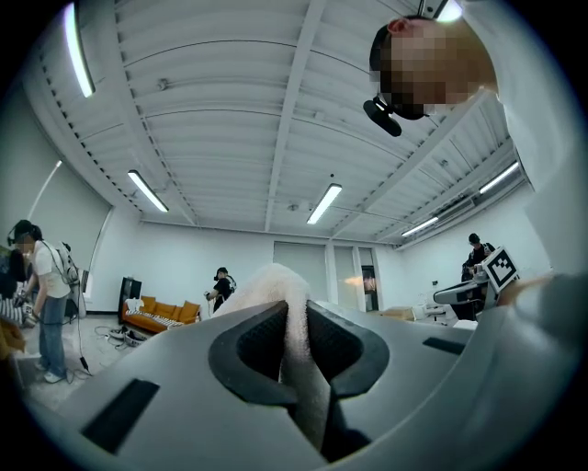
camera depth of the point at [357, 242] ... 461 cm
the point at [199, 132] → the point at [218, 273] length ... 219 cm
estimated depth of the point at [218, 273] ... 222 cm
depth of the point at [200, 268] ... 309 cm
